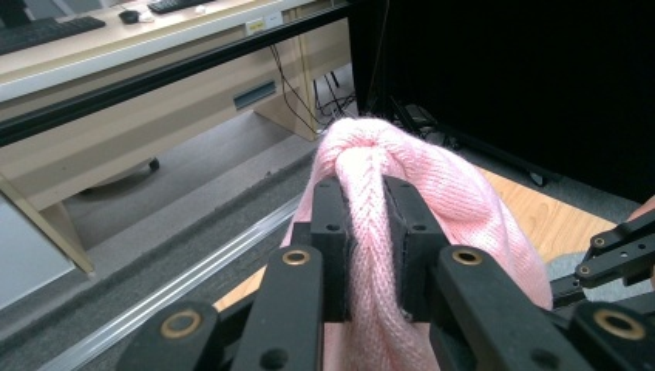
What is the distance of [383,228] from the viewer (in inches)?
3.60

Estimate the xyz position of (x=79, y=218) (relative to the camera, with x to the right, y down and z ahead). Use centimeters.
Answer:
(-113.3, 15.1, 151.6)

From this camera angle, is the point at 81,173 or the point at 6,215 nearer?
the point at 6,215

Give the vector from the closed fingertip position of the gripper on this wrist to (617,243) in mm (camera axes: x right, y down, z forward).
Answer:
(174, 29, 98)

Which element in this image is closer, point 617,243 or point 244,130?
point 617,243

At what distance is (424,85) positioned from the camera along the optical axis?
153.2cm

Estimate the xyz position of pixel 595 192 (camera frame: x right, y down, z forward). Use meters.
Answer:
(1.011, 0.026, 1.256)

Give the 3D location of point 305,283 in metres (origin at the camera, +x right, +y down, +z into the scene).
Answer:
(-0.004, 0.019, 0.064)

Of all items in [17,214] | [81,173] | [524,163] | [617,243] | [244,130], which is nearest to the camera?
[617,243]

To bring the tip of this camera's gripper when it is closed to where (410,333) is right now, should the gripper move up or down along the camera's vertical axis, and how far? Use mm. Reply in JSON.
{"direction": "down", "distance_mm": 31}

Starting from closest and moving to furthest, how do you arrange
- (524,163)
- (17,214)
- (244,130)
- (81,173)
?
(17,214)
(81,173)
(524,163)
(244,130)

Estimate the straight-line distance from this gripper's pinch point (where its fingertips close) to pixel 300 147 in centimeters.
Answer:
168.2

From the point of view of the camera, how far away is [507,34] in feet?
3.757

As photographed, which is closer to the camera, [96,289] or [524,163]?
[96,289]

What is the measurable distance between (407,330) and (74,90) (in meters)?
1.230

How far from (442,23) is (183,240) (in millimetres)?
1345

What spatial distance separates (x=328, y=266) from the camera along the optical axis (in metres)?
0.081

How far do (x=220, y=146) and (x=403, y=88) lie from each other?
1023 mm

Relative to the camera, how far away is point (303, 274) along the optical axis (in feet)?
0.218

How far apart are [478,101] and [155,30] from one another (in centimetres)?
122.0

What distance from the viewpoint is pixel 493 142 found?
4.656 feet

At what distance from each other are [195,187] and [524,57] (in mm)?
1461

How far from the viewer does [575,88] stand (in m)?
1.079

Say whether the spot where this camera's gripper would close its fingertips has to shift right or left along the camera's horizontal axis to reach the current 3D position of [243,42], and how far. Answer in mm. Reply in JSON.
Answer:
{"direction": "left", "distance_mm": 252}

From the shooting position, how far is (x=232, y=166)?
5.590ft

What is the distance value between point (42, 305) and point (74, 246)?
0.218m

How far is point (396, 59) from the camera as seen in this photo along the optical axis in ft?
5.148
